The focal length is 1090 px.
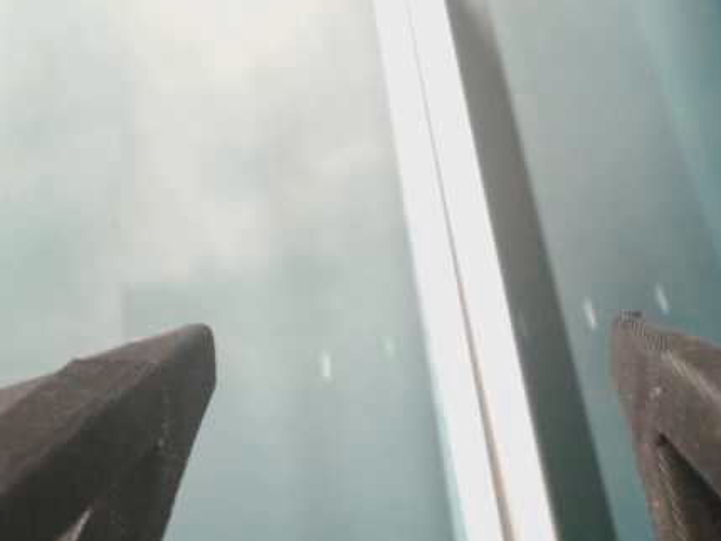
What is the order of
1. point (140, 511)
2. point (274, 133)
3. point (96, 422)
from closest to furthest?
point (96, 422), point (140, 511), point (274, 133)

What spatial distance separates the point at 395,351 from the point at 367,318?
22mm

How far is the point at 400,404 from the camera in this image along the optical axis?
451mm

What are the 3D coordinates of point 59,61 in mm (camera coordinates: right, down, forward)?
(-164, -114, 605)

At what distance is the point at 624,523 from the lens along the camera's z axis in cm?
40.4

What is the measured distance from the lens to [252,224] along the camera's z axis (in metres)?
0.52

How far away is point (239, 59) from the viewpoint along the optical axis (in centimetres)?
57.3

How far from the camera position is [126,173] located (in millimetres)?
552

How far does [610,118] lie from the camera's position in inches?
19.62

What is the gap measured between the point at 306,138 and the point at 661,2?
0.18 m

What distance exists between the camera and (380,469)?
438 mm

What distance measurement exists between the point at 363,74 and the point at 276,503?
0.727 ft

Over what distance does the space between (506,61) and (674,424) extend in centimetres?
42.3

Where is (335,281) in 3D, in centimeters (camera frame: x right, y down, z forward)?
(-1.1, 0.5, 49.0)

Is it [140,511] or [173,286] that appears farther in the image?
[173,286]

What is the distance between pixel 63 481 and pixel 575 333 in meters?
0.37

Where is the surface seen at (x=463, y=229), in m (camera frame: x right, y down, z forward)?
(0.040, -0.016, 0.428)

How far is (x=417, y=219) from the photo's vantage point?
442mm

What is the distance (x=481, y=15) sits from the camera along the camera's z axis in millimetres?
547

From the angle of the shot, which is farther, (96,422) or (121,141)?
(121,141)

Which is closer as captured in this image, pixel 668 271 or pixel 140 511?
pixel 140 511

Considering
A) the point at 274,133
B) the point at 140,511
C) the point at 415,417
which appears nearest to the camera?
the point at 140,511

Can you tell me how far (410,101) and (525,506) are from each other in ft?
0.61
